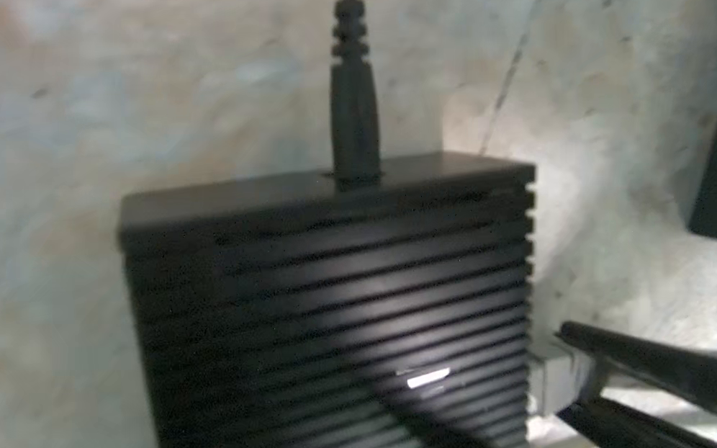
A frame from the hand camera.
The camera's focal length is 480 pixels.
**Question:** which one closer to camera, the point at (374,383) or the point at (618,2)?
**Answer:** point at (374,383)

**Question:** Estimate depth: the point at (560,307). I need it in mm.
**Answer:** 132

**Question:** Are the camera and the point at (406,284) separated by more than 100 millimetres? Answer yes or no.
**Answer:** no

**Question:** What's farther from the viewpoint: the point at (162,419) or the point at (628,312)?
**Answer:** point at (628,312)

